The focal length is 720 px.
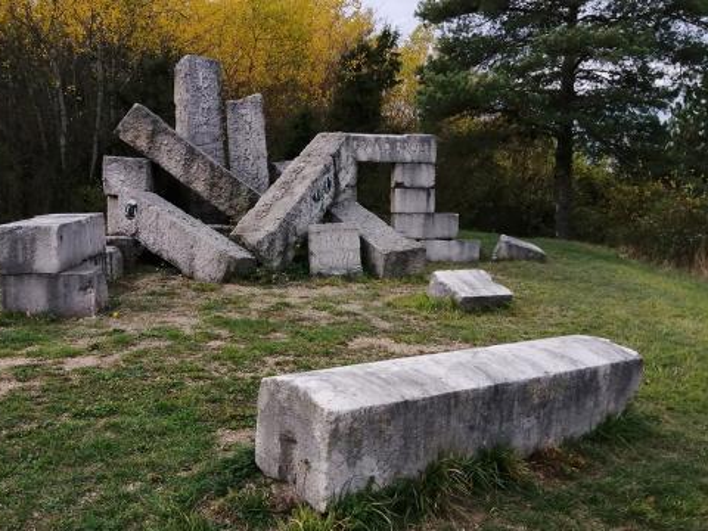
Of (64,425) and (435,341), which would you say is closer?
(64,425)

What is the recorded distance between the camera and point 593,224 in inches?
868

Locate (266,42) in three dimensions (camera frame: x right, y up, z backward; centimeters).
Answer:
(-252, 641, -2058)

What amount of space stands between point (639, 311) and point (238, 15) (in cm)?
1508

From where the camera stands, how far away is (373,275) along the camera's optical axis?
9.72m

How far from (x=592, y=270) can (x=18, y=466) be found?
1005 cm

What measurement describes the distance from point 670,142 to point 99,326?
1743 cm

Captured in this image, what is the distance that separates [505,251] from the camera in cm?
1254

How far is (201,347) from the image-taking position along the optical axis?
5.75m

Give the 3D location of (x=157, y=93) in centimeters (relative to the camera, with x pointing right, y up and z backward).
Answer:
(-437, 381, -1577)

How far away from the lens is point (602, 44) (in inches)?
619

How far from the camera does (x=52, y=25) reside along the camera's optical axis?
15012 millimetres

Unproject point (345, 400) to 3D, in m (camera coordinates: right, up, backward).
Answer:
(-0.04, -0.60, -3.24)

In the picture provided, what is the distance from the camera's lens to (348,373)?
3593 mm

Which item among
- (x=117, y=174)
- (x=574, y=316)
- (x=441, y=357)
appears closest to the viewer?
(x=441, y=357)

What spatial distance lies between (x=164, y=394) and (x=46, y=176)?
11865 mm

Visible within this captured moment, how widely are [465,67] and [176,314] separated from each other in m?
13.3

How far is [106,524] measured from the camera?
3082mm

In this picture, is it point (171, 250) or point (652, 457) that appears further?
point (171, 250)

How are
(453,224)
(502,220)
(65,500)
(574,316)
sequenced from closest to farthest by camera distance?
(65,500) < (574,316) < (453,224) < (502,220)

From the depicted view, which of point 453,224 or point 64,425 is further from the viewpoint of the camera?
point 453,224

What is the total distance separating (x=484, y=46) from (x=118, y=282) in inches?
488

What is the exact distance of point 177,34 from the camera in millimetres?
16939
